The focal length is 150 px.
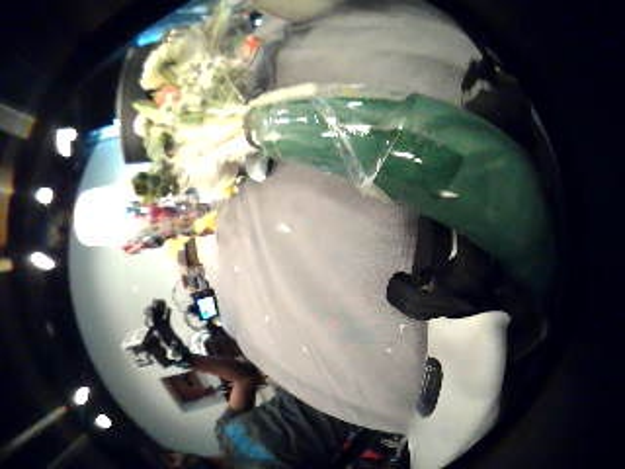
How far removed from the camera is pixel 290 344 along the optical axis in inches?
5.70

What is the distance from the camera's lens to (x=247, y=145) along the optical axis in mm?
61

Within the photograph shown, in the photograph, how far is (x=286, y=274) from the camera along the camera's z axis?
0.433 ft
